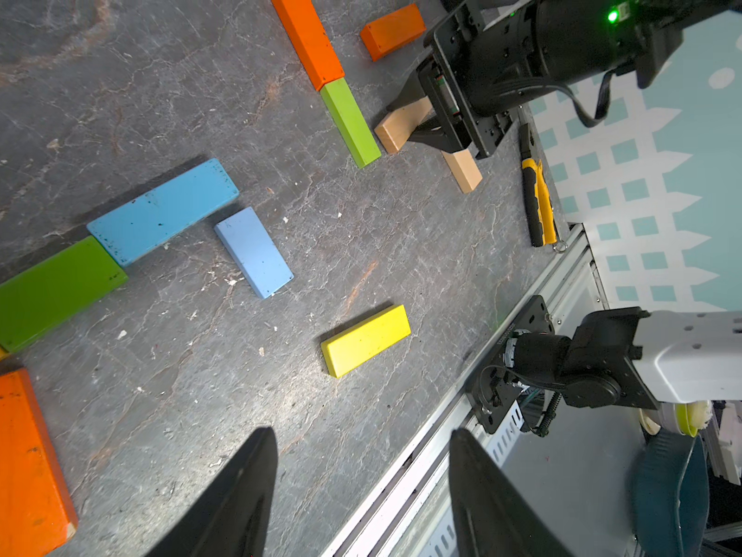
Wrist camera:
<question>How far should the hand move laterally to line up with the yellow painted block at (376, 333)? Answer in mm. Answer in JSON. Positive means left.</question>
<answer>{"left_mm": -15}</answer>
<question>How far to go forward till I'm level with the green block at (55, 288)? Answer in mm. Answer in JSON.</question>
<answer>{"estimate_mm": 84}</answer>
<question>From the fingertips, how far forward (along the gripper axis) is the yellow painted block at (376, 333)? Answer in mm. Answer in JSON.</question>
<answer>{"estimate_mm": 165}</answer>
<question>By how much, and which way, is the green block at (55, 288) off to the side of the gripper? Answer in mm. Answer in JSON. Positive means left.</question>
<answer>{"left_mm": 165}</answer>
